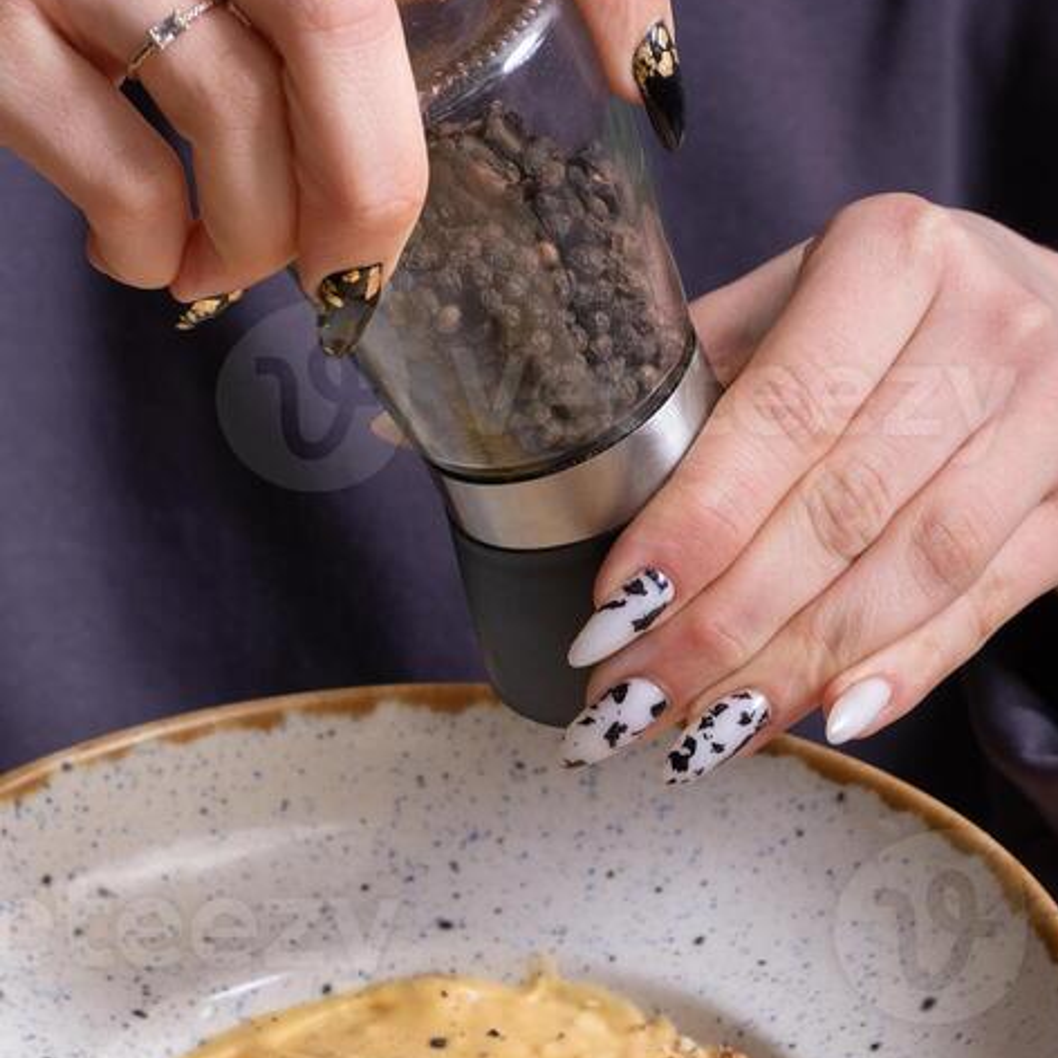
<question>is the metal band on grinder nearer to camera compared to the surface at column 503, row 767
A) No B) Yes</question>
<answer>B</answer>
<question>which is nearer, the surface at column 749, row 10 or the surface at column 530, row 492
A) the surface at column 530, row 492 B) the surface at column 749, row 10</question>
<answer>A</answer>
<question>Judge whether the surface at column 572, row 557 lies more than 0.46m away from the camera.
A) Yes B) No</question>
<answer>A</answer>
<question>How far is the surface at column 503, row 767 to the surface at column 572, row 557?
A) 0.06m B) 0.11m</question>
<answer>B</answer>
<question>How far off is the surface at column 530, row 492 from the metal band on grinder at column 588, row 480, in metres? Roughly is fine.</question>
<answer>0.01m</answer>
